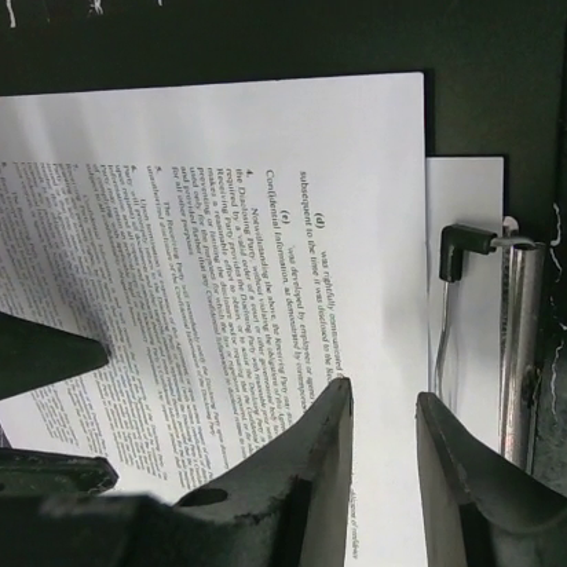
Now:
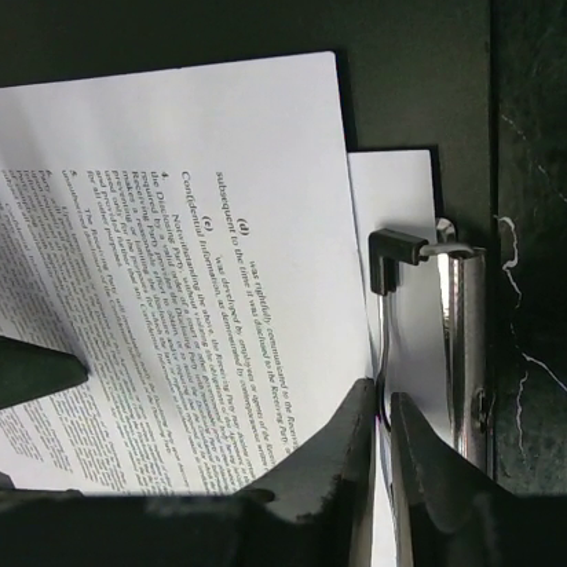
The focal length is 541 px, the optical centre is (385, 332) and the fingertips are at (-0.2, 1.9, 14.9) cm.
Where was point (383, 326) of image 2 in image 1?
[446, 311]
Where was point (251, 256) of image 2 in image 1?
[323, 247]
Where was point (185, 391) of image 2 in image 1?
[239, 374]
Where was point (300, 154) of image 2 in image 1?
[382, 158]
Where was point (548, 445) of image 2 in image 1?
out of view
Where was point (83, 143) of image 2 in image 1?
[174, 142]
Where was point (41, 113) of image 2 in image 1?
[138, 114]
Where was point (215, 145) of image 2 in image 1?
[301, 148]
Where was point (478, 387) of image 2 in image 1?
[528, 365]
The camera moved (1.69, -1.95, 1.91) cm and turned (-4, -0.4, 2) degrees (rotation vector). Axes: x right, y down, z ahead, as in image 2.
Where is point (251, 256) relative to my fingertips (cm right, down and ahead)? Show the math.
Match in image 1: (323, 247)
Lens distortion: small
With the camera's turn undone = (323, 247) rotated by (4, 0.4, -2) degrees = (322, 210)
Parallax in x = 322 − 251 = 71 px
Pixels from centre = 322 − 385 = -63 px
Depth = (focal length × move right − pixels from centre × move ahead) ÷ parallax = (541 × 1.69 − (-63) × 1.91) ÷ 71 = (914.29 − (-120.33)) ÷ 71 = 1034.62 ÷ 71 = 14.6 cm
Right of the camera = (x − centre x) × depth ÷ focal length = (251 − 385) × 14.6 ÷ 541 = -3.6 cm
Down from the camera = (y − centre y) × depth ÷ focal length = (256 − 332) × 14.6 ÷ 541 = -2.1 cm
From the fingertips = (right, down, depth) − fingertips = (-3.6, -2.1, 14.6) − (-0.2, 1.9, 14.9) = (-3.4, -4.0, -0.3) cm
Between the fingers? no
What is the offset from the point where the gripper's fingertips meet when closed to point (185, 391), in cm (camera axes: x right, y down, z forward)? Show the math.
Match in image 1: (239, 374)
Lens distortion: small
With the camera's turn undone = (239, 374) rotated by (4, 0.4, -2) degrees = (244, 341)
Parallax in x = 244 − 185 = 59 px
Pixels from centre = 244 − 385 = -141 px
Depth = (focal length × move right − pixels from centre × move ahead) ÷ parallax = (541 × 1.69 − (-141) × 1.91) ÷ 59 = (914.29 − (-269.31)) ÷ 59 = 1183.6 ÷ 59 = 20.1 cm
Right of the camera = (x − centre x) × depth ÷ focal length = (185 − 385) × 20.1 ÷ 541 = -7.4 cm
Down from the camera = (y − centre y) × depth ÷ focal length = (391 − 332) × 20.1 ÷ 541 = 2.2 cm
From the fingertips = (right, down, depth) − fingertips = (-7.4, 2.2, 20.1) − (-0.2, 1.9, 14.9) = (-7.2, 0.3, 5.2) cm
Between the fingers? no
